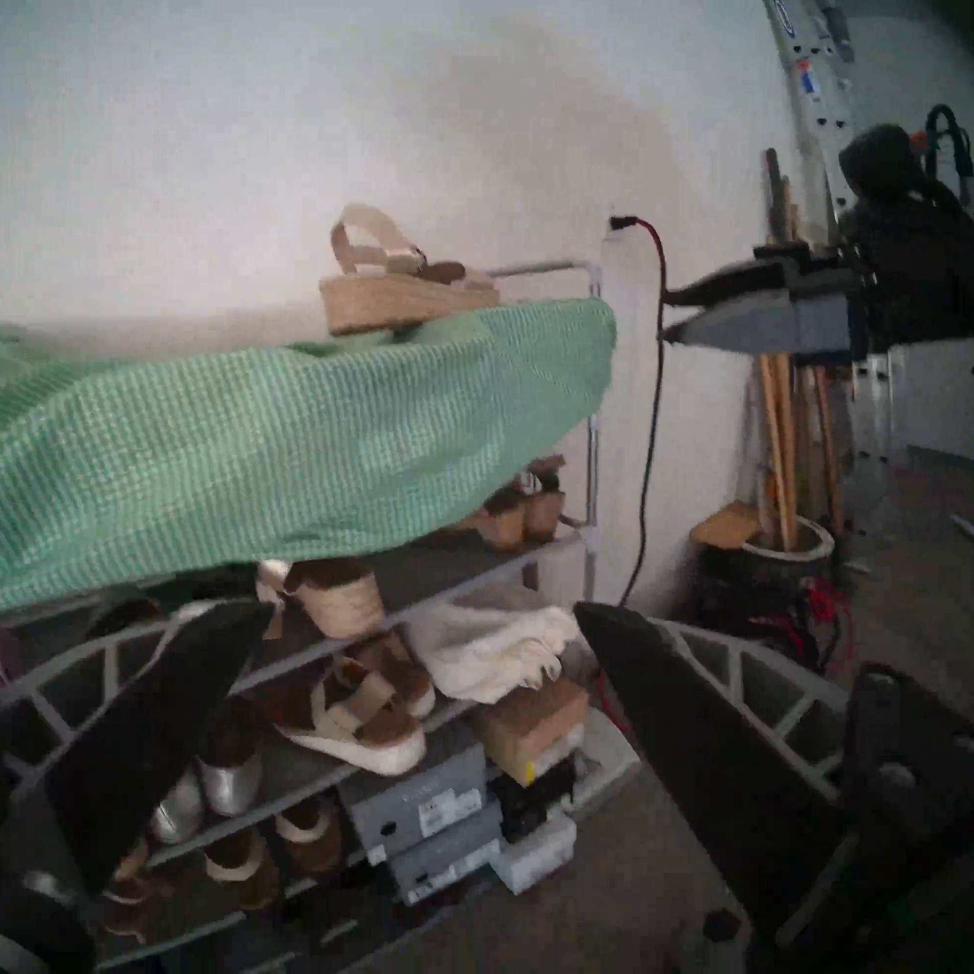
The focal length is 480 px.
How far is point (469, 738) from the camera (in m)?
0.597
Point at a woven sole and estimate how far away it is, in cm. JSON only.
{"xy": [359, 302], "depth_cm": 44.9}
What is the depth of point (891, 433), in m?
1.413
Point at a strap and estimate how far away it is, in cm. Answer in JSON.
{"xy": [394, 255], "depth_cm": 45.6}
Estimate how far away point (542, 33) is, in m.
0.765
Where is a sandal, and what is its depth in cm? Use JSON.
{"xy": [350, 715], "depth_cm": 50.0}
